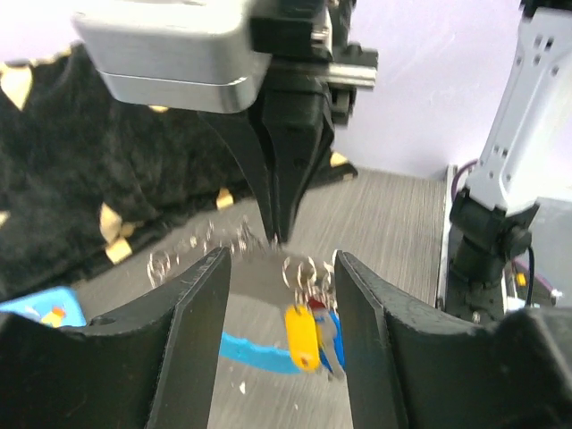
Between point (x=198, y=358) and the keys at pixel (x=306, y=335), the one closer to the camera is point (x=198, y=358).
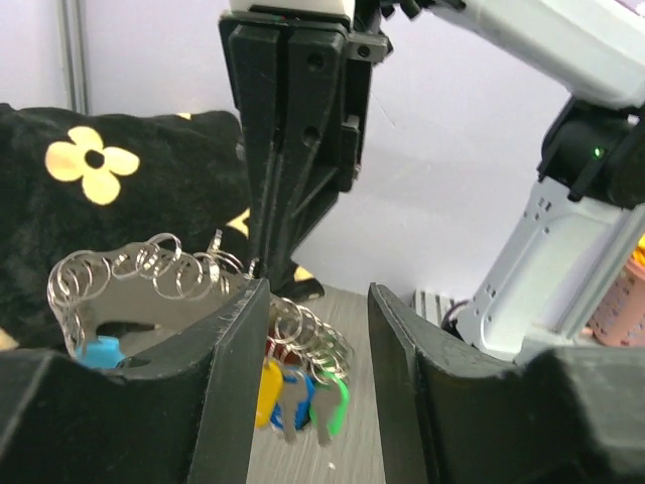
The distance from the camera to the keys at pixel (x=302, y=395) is 0.19 meters.
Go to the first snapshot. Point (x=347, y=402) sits 0.38 meters from the camera.
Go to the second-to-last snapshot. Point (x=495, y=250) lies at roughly 0.42 meters from the camera.
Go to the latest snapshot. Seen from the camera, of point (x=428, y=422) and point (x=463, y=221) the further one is point (x=463, y=221).
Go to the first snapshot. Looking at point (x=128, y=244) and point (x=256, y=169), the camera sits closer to point (x=256, y=169).
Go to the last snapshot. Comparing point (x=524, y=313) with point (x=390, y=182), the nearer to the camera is point (x=524, y=313).
